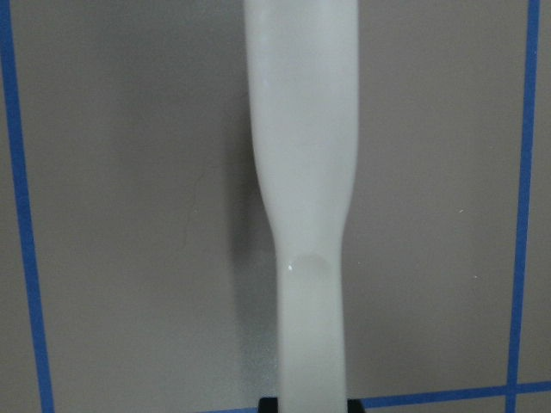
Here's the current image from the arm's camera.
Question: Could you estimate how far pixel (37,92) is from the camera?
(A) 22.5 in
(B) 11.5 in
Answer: (B) 11.5 in

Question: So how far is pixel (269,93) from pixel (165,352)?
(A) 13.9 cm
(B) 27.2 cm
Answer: (B) 27.2 cm

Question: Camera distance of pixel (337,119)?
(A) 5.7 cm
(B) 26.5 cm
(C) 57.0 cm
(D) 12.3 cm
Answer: (D) 12.3 cm

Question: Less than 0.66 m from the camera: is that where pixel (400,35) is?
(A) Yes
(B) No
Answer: (A) Yes

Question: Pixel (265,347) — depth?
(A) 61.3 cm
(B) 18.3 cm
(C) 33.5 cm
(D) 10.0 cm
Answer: (C) 33.5 cm

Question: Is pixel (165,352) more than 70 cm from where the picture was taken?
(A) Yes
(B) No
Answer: (B) No

